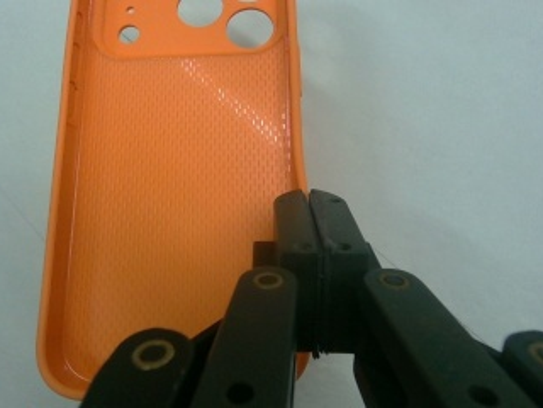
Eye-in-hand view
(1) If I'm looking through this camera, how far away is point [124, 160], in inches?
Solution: 6 inches, roughly.
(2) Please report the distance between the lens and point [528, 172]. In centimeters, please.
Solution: Looks like 15 centimeters.
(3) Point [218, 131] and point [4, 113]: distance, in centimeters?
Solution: Somewhere around 11 centimeters.
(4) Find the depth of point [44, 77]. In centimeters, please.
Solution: Maybe 18 centimeters.
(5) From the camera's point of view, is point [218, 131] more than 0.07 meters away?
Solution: yep
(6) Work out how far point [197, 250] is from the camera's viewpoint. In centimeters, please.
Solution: The depth is 14 centimeters.
